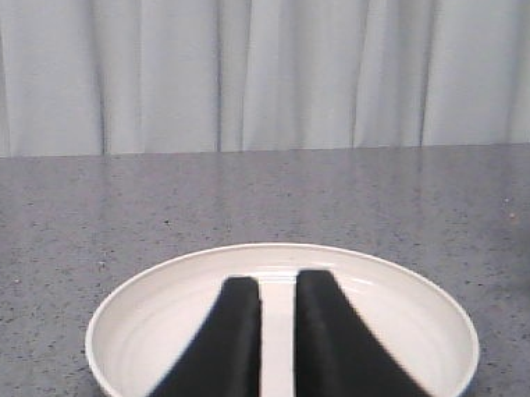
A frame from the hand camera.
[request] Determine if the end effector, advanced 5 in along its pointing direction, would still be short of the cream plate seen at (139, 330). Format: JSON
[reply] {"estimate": true}
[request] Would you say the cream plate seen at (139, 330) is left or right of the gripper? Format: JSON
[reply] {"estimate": "left"}
